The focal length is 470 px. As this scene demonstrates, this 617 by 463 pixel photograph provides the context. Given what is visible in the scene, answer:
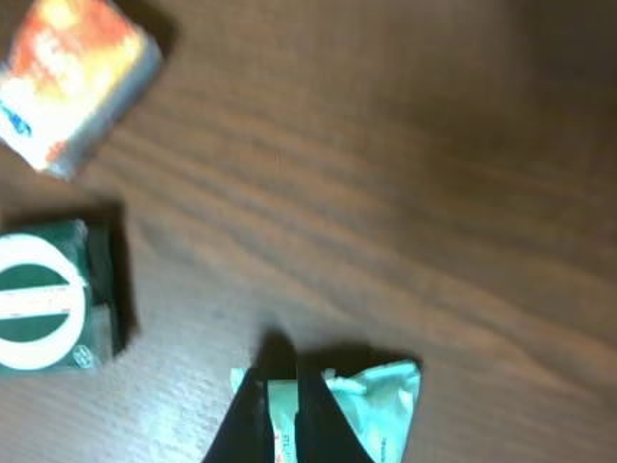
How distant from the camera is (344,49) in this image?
21.2 cm

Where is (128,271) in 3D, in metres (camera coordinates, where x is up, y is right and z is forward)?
(-0.019, -0.085, 0.213)

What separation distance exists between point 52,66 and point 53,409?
0.514 feet

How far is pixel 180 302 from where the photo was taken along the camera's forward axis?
0.21 m

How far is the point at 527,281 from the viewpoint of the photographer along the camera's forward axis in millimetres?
205

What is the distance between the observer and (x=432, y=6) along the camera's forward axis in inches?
8.31

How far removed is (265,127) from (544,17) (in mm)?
129

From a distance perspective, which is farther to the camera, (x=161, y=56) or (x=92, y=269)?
(x=161, y=56)

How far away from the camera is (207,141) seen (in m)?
0.21

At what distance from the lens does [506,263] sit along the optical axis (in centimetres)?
20.6

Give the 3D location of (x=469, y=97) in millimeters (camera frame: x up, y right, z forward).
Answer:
(59, 70, 209)

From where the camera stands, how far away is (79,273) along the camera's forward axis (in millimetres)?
189

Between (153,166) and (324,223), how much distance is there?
84mm

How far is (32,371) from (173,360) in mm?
60

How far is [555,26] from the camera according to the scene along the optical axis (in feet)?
0.68

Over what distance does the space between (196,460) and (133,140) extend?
15.2cm

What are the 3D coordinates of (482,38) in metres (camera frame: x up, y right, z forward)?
(0.084, 0.076, 0.210)

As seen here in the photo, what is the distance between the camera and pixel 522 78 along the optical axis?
208 millimetres

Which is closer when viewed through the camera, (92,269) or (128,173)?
(92,269)

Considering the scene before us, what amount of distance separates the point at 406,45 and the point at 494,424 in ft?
0.55
